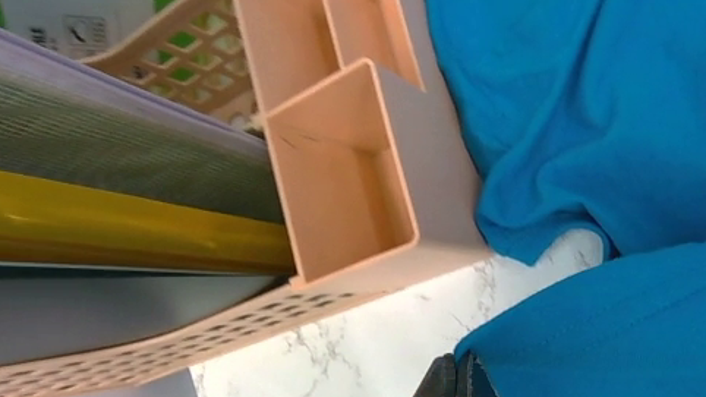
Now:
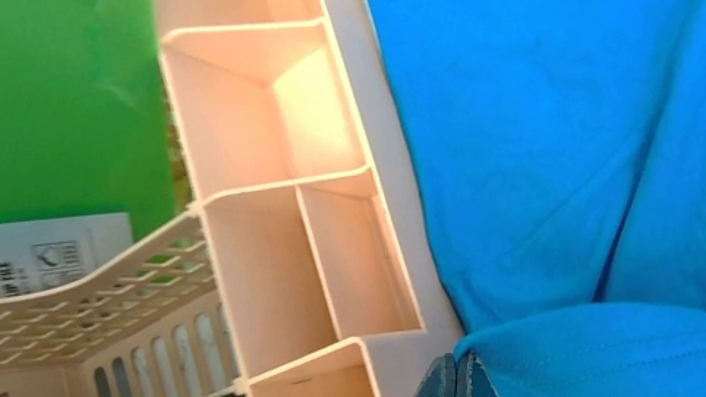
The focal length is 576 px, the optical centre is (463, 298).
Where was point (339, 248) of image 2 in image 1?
[350, 22]
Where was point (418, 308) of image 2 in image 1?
[419, 73]
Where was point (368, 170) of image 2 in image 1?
out of view
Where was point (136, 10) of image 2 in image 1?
out of view
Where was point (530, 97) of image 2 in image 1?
out of view
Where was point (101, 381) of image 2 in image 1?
hidden
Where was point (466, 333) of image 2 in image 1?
[459, 114]
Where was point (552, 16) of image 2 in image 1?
out of view
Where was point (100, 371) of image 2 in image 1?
hidden
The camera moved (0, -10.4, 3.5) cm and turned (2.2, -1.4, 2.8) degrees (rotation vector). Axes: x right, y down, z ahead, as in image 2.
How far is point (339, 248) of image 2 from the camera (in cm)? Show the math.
In image 1: (350, 22)
Lens distortion: small
With the camera's turn undone = (350, 22) rotated by (-2.2, 1.4, -2.8) degrees = (354, 55)
Disparity in y = 55 − 248 = -193 px
Pixels from centre = 55 − 298 = -243 px
Depth = (focal length × move down − pixels from centre × move ahead) / disparity = (576 × (-10.4) − (-243) × 3.5) / (-193) = (-5990.4 − (-850.5)) / (-193) = -5139.9 / (-193) = 26.6 cm
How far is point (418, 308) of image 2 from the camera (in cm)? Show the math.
In image 1: (419, 73)
Lens distortion: small
With the camera's turn undone = (419, 73) rotated by (-2.2, 1.4, -2.8) degrees = (423, 101)
Disparity in y = 101 − 308 = -207 px
Pixels from centre = 101 − 298 = -197 px
Depth = (focal length × move down − pixels from centre × move ahead) / disparity = (576 × (-10.4) − (-197) × 3.5) / (-207) = (-5990.4 − (-689.5)) / (-207) = -5300.9 / (-207) = 25.6 cm
